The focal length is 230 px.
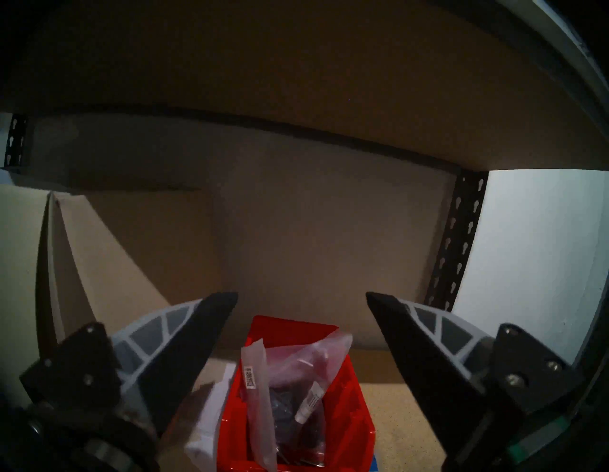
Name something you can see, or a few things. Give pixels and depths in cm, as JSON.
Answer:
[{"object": "red bin", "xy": [296, 395], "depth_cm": 17.1}]

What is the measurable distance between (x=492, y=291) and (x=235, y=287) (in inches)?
21.24

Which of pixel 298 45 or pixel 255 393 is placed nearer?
pixel 298 45

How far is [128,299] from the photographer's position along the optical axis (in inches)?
5.48

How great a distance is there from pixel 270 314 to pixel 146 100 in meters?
0.394

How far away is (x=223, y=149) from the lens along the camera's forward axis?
0.350m

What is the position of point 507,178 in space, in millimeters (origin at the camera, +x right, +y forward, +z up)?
(411, 403, 114)

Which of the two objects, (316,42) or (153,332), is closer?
(153,332)

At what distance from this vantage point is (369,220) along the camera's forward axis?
0.401 metres

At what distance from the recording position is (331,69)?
0.482ft

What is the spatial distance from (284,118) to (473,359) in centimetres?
32.0

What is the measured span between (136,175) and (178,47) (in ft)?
0.953

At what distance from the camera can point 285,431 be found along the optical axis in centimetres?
16.1

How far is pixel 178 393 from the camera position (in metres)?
0.070

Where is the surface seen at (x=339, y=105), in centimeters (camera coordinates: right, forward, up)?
(3.6, 21.8, 12.7)

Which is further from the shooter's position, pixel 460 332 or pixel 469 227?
pixel 469 227

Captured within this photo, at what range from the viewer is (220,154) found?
0.352 meters

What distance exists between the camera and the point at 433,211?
40.4cm
